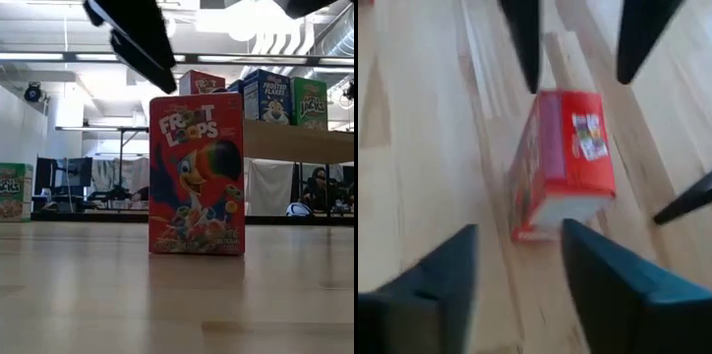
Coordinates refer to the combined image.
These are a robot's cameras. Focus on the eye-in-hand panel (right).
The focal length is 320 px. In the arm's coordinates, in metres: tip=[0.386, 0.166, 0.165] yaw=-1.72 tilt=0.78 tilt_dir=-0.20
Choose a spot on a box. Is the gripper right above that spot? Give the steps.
Box: at (564, 161)
Where the gripper would land: (492, 284)
Error right in the image ≈ 0.034 m
Error up in the image ≈ 0.054 m
Image right, in the arm's axes = (cos(yaw), sin(yaw)) = (cos(-1.72), sin(-1.72)) = (-0.149, -0.989)
Image up, in the arm's axes = (-sin(yaw), cos(yaw)) = (0.989, -0.149)
Move = error right × image right + error up × image up = 0.034 × (-0.149, -0.989) + 0.054 × (0.989, -0.149) = (0.048, -0.042) m
Goal = tip + move = (0.386, 0.166) + (0.048, -0.042) = (0.434, 0.124) m
Distance to move = √(0.048² + (-0.042)²) = 0.064 m
Lined up (within 0.02 m)? 0.064 ≥ 0.02, so no
